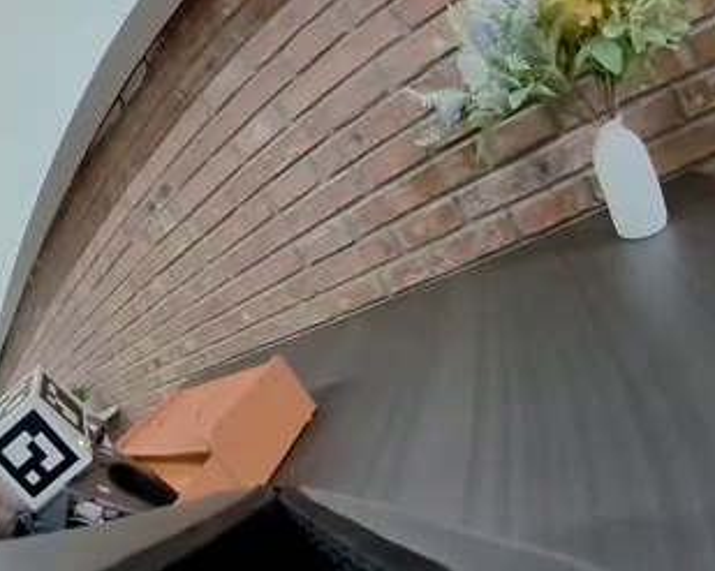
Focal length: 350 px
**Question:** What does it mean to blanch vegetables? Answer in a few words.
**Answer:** Boil briefly, then cool in ice water

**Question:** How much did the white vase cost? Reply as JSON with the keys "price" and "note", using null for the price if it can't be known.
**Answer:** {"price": null, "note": "The photo can't show what the vase cost."}

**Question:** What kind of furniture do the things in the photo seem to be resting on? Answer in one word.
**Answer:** Table

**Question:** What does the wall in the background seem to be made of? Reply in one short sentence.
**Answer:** The wall seems to be made of reddish bricks.

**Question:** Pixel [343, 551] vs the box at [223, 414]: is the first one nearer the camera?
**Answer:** Yes

